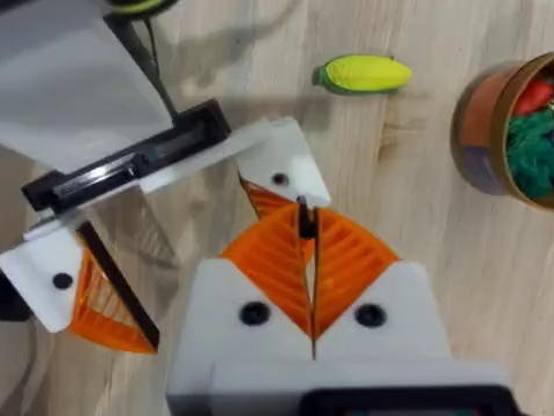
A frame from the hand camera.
[INFO] the thin black screw near (305,220) or pixel (264,177) nearer camera: the thin black screw near (305,220)
[INFO] depth offset pixel (465,261) relative to the yellow vegetable near (364,75): 92 millimetres
[INFO] distance camera to the orange bucket near (479,146): 371 millimetres
[INFO] the yellow vegetable near (364,75) distance from the thin black screw near (305,220): 233 millimetres
[INFO] pixel (365,216) vs pixel (361,65) closest: pixel (361,65)
[INFO] direct distance pixel (365,216)–pixel (395,163): 63 millimetres
[INFO] pixel (493,86) to the orange bucket near (479,146) dist: 55 millimetres
[INFO] pixel (257,96) depth value: 397 millimetres
